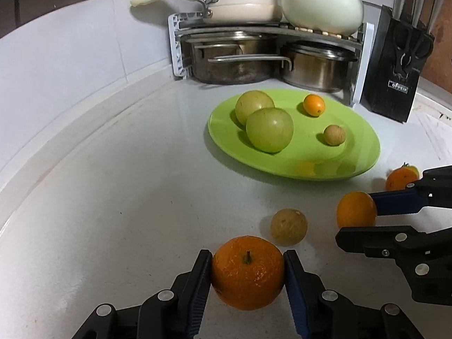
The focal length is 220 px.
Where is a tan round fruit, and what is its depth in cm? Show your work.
Position in the image: (289, 225)
Edge pixels: (270, 227), (307, 227)
Apparent size = 307 - 270 = 37 px
Actual size ≈ 2.7 cm
Depth = focal length * actual size / apparent size = 220 * 2.7 / 37 = 16.1 cm
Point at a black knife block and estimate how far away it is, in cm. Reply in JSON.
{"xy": [390, 91], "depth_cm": 29.4}
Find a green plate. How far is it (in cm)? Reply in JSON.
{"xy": [306, 158], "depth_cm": 22.3}
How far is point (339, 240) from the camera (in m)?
0.131
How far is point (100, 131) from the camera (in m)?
0.291
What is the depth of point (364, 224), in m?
0.128
